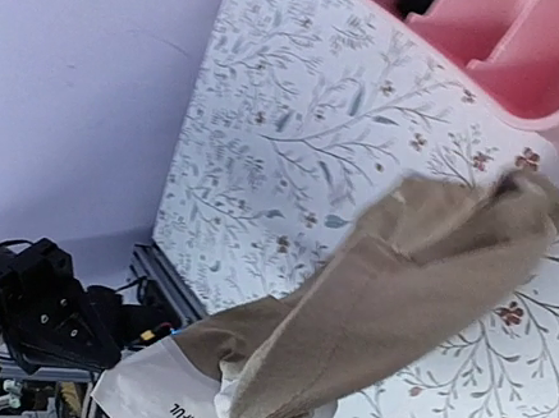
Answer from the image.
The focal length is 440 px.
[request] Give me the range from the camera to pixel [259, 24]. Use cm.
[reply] about 55.7 cm
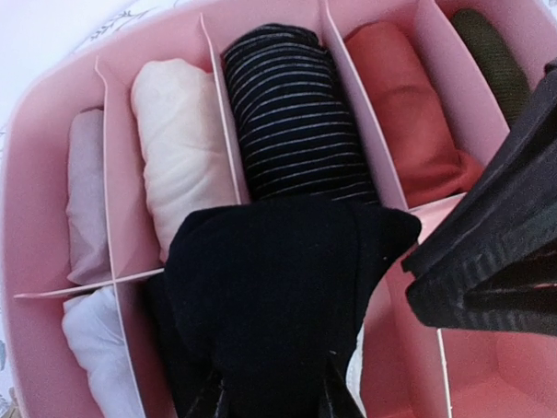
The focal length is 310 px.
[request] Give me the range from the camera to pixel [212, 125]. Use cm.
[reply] about 13.8 cm
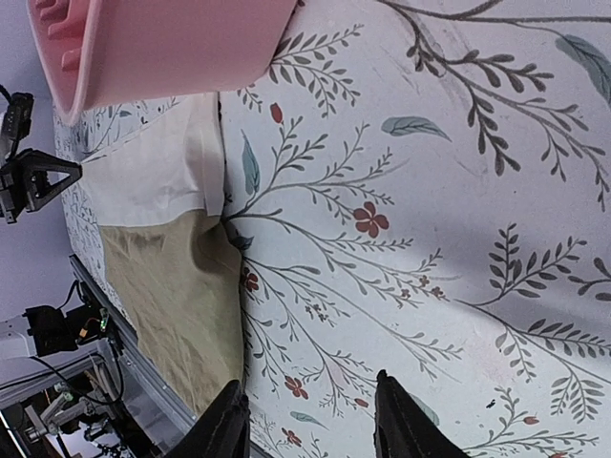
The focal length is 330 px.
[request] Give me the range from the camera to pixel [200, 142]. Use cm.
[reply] about 17.8 cm
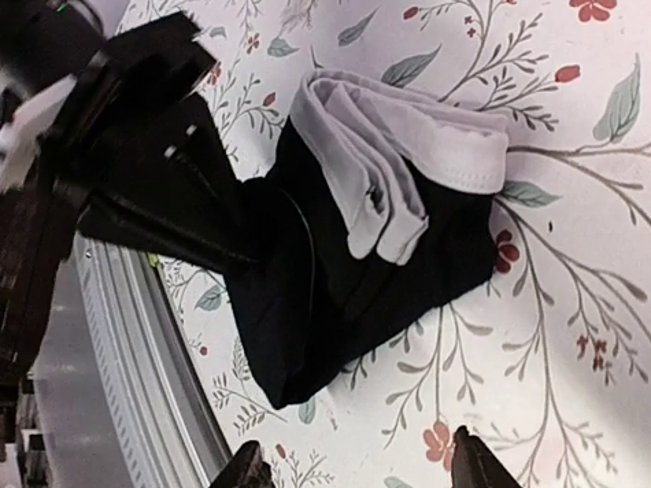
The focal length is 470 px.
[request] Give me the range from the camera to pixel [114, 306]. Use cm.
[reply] about 40.2 cm
